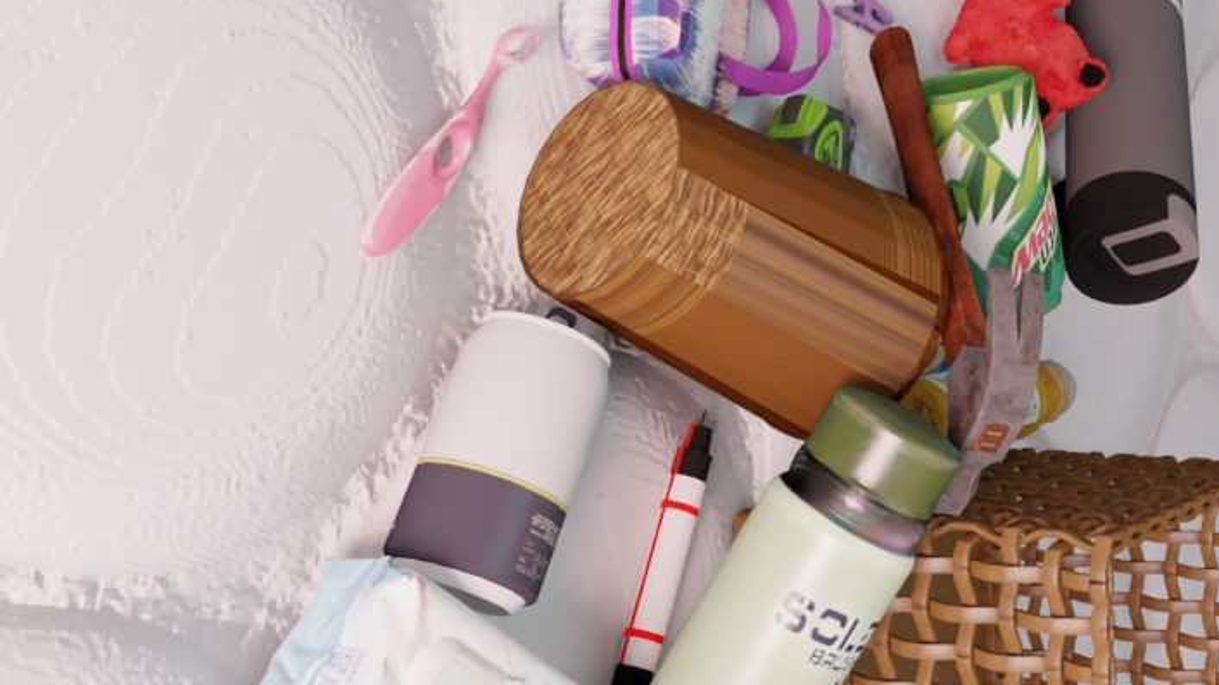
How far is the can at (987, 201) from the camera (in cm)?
95.5
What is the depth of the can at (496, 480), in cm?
65.4
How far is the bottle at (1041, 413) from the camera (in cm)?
96.8
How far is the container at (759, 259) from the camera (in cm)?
73.0
